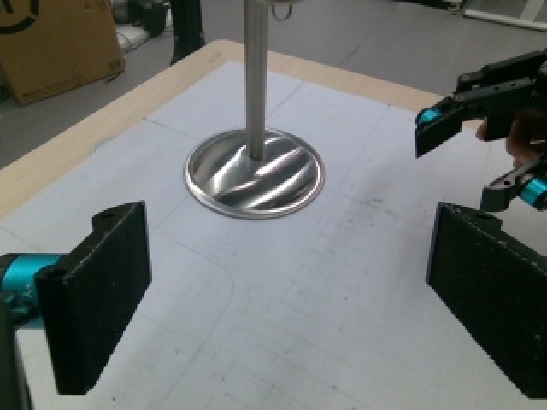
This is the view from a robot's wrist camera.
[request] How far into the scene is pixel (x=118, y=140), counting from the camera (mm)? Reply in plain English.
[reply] In camera coordinates, pixel (x=118, y=140) has a depth of 416 millimetres.
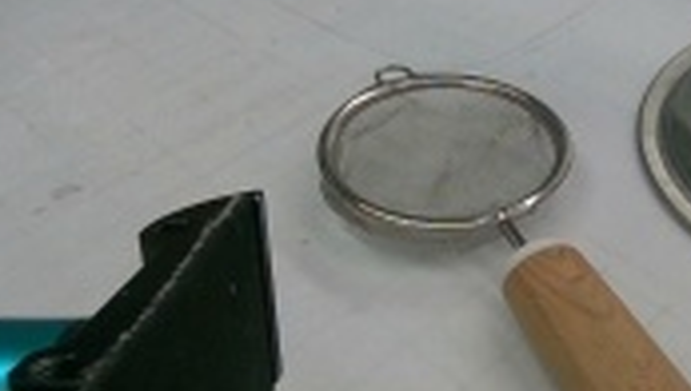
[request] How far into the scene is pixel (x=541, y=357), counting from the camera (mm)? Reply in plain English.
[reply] In camera coordinates, pixel (x=541, y=357) has a depth of 183 millimetres.
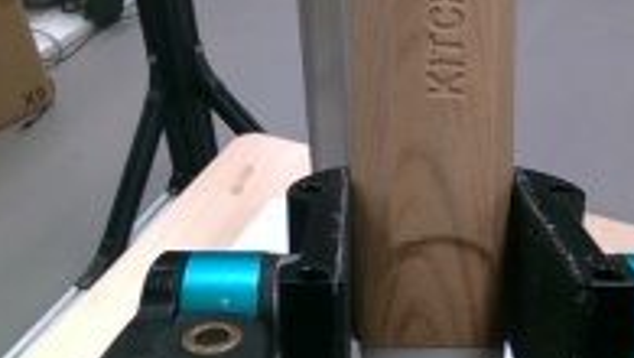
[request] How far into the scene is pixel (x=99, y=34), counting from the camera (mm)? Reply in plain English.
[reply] In camera coordinates, pixel (x=99, y=34) has a depth of 2252 millimetres.
